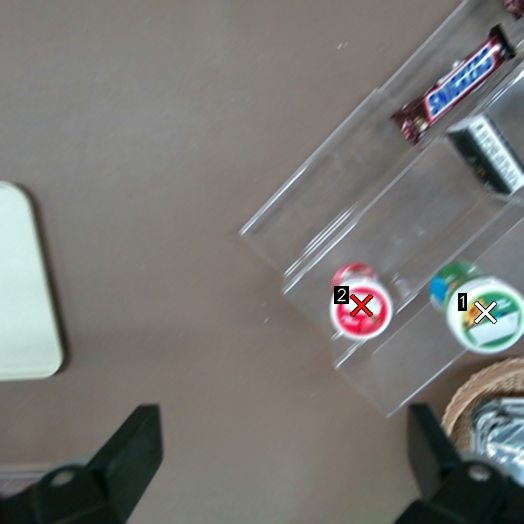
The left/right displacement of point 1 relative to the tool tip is 13.4 cm right.
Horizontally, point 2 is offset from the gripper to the right.
